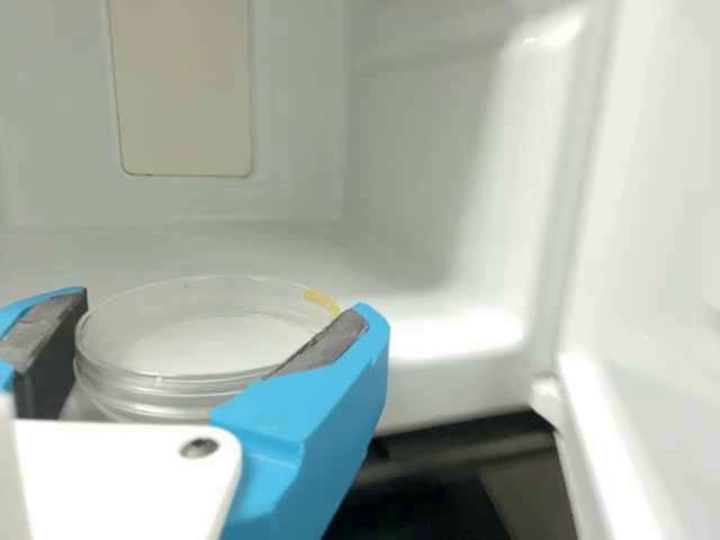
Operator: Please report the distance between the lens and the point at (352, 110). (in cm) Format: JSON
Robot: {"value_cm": 41}
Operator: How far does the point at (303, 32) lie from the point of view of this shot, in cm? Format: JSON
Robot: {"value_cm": 40}
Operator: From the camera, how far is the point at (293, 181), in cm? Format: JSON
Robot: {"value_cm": 44}
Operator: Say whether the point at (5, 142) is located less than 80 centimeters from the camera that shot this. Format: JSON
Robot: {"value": true}
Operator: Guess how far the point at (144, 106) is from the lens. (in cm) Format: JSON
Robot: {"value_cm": 40}
